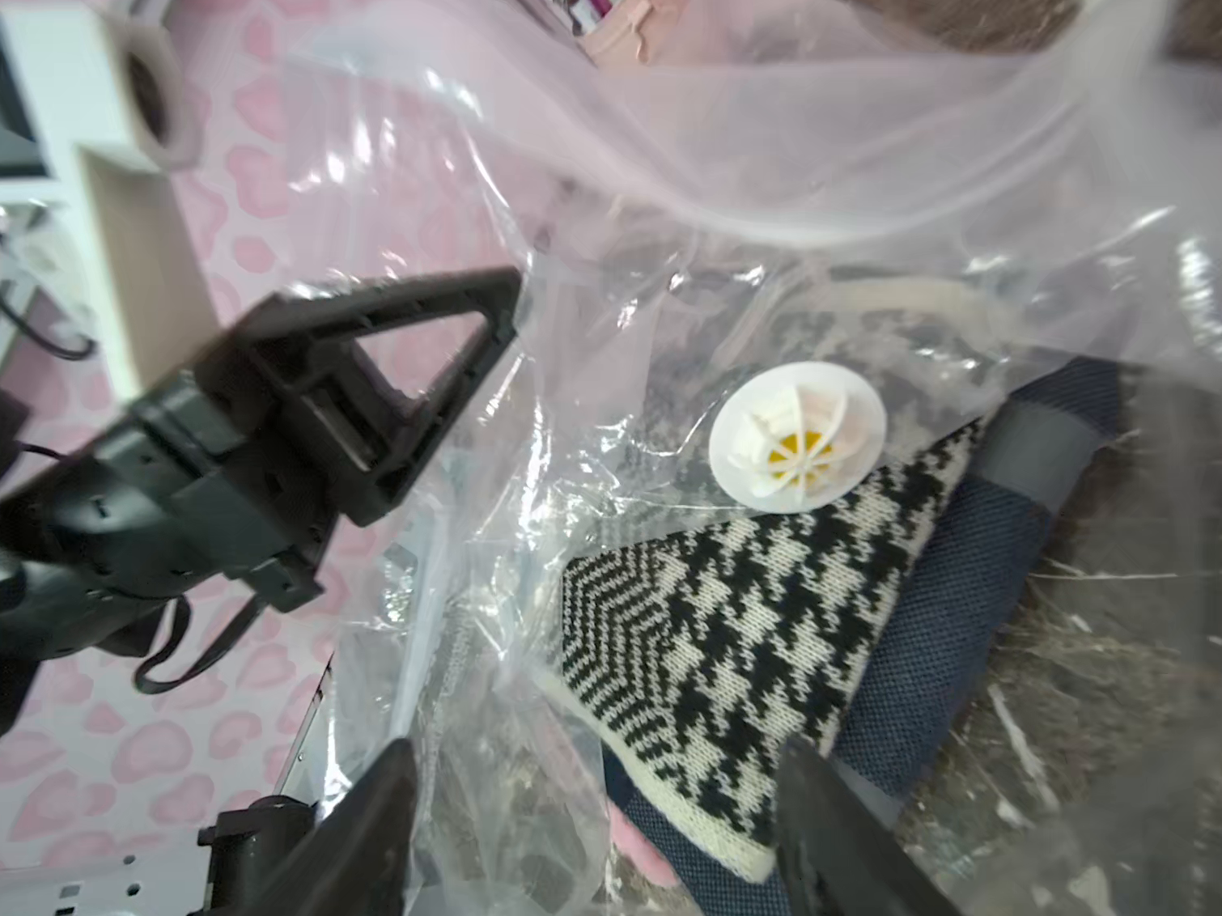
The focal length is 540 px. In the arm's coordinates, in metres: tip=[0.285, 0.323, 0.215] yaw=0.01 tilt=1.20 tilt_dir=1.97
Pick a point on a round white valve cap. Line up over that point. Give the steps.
Round white valve cap: pixel (795, 447)
Where the gripper would land: (954, 812)
Error right in the image ~ 0.021 m (measured in the arm's xy plane; from this camera angle, the point appears left of the landing spot)
Error up in the image ~ 0.087 m
Image right, in the arm's axes = (cos(yaw), sin(yaw)) = (cos(0.01), sin(0.01)) = (1.000, 0.010)
Image up, in the arm's axes = (-sin(yaw), cos(yaw)) = (-0.010, 1.000)
Move = error right * image right + error up * image up = 0.021 * (1.000, 0.010) + 0.087 * (-0.010, 1.000) = (0.020, 0.087) m
Target = tip + move = (0.285, 0.323) + (0.020, 0.087) = (0.305, 0.410) m
Distance to move = sqrt(0.020**2 + 0.087**2) = 0.089 m
Lined up to begin with (within 0.02 m)? 0.089 >= 0.02, so no
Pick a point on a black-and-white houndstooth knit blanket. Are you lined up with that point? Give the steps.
Black-and-white houndstooth knit blanket: pixel (719, 626)
Where the gripper would land: (954, 812)
Error right in the image ~ -0.042 m
Error up in the image ~ 0.058 m
Image right, in the arm's axes = (cos(yaw), sin(yaw)) = (cos(0.01), sin(0.01)) = (1.000, 0.010)
Image up, in the arm's axes = (-sin(yaw), cos(yaw)) = (-0.010, 1.000)
Move = error right * image right + error up * image up = -0.042 * (1.000, 0.010) + 0.058 * (-0.010, 1.000) = (-0.043, 0.058) m
Target = tip + move = (0.285, 0.323) + (-0.043, 0.058) = (0.242, 0.381) m
Distance to move = sqrt((-0.043)**2 + 0.058**2) = 0.072 m
Lined up (within 0.02 m)? 0.072 >= 0.02, so no
